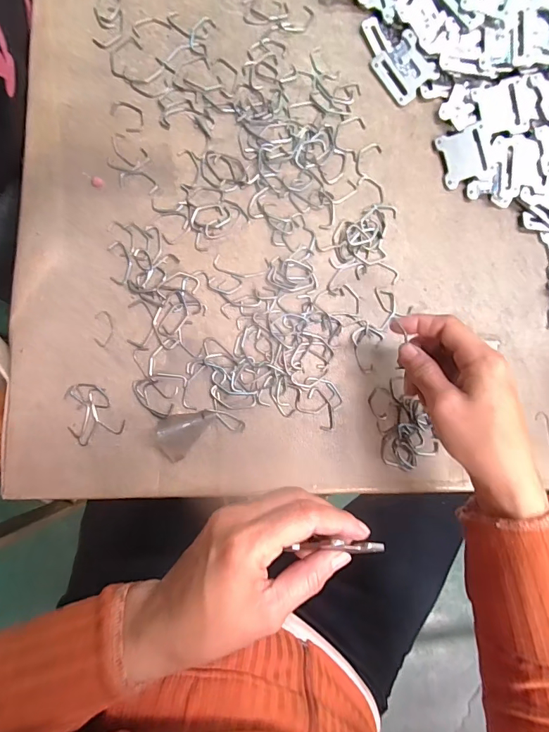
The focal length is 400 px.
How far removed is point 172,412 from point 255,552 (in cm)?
15.2

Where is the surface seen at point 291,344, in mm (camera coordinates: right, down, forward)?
(14, -18, 344)

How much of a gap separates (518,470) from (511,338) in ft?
0.565

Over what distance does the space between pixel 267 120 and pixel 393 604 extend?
49.4 cm

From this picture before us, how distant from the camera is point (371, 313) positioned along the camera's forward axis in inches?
14.00

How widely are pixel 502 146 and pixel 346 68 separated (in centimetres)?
16.1

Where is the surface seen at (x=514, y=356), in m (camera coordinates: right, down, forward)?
(0.219, -0.009, 0.368)

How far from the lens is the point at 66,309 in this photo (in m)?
0.326

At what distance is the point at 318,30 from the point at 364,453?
15.49 inches

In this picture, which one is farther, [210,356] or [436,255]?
[436,255]

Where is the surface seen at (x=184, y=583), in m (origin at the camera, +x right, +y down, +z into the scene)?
(-0.048, 0.115, 0.213)

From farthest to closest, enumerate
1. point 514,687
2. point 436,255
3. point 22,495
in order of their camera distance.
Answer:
point 436,255 > point 22,495 > point 514,687

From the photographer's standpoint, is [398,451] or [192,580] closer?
[192,580]

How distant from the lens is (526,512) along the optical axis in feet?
0.769

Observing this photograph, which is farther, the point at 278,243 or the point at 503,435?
the point at 278,243

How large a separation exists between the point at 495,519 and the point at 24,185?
42.6 cm

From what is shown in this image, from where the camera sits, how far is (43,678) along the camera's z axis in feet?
0.686

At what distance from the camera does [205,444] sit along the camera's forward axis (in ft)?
1.079

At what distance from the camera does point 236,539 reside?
8.09 inches

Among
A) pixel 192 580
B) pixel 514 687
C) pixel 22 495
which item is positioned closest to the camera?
pixel 192 580

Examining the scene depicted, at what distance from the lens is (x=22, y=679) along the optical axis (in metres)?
0.208

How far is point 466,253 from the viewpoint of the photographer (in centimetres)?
37.3

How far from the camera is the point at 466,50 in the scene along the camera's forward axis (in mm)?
362
